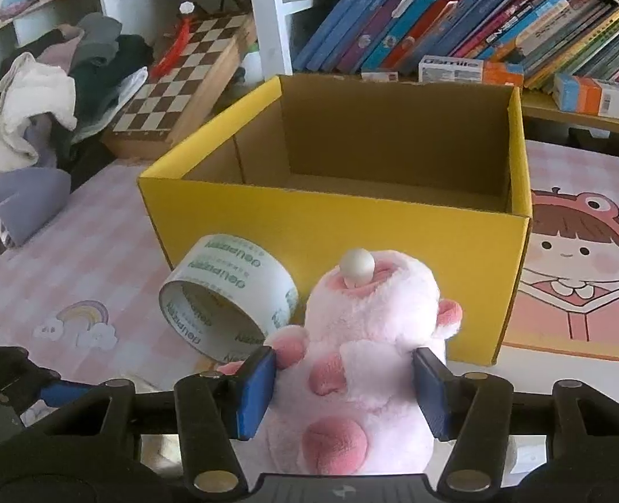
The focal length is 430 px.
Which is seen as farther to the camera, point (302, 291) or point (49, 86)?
point (49, 86)

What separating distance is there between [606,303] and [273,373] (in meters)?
0.280

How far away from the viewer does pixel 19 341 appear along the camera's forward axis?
1.074 feet

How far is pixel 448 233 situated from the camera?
0.203m

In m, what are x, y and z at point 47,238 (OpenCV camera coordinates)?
(-0.321, -0.016, 0.456)

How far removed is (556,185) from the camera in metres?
0.406

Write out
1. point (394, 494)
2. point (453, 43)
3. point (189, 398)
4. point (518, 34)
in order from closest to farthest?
point (394, 494) → point (189, 398) → point (518, 34) → point (453, 43)

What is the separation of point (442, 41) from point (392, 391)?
22.44 inches

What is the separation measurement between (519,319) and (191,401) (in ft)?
0.871

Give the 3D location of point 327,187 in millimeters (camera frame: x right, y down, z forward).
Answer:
(18, -67, 449)

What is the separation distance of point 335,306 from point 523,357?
0.181 m

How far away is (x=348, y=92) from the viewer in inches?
15.44

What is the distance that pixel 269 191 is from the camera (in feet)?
0.753

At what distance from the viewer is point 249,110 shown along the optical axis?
37.2cm

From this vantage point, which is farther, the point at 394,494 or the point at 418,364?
the point at 418,364

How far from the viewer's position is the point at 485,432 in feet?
0.221

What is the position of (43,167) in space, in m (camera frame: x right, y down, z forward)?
(-0.384, -0.120, 0.524)

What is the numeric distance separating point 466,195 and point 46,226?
0.505 m

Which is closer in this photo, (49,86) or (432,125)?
(432,125)

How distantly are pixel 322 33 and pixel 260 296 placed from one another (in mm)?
526

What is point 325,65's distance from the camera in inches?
25.43

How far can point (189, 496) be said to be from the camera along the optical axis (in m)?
0.054

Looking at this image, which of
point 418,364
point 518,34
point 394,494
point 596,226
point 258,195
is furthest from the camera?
point 518,34
